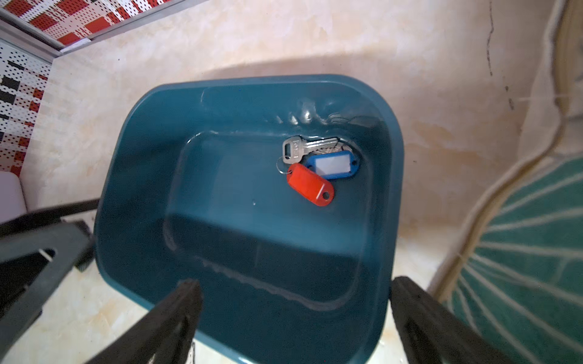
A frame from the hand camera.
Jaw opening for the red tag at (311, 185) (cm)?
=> Roughly 2.1 cm.
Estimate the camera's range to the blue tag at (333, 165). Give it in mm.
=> 173 mm from the camera.
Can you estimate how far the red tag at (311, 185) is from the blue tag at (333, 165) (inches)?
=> That's roughly 1.0 in.
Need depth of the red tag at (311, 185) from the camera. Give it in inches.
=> Around 6.8 in.
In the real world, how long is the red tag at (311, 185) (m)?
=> My estimate is 0.046 m.
